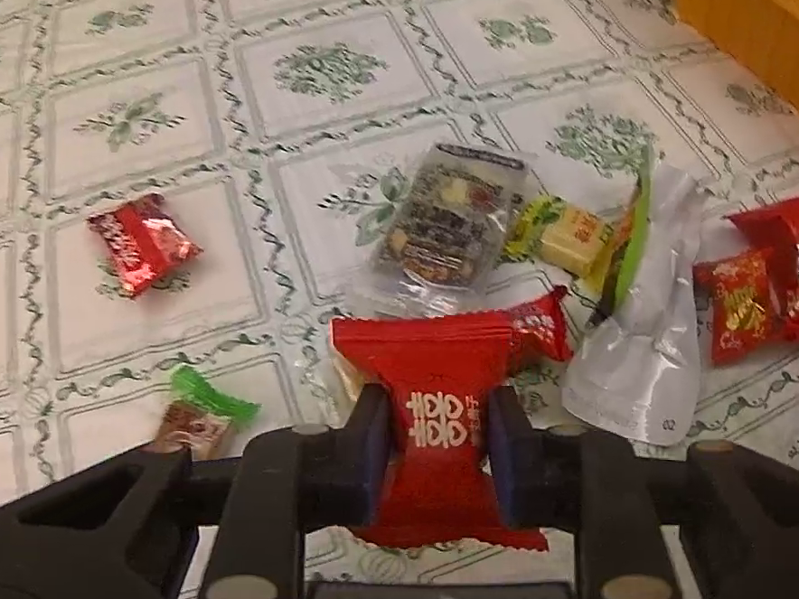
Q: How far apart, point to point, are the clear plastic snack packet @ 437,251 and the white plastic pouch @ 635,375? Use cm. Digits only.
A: 7.8
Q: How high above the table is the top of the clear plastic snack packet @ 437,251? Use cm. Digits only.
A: 2.0
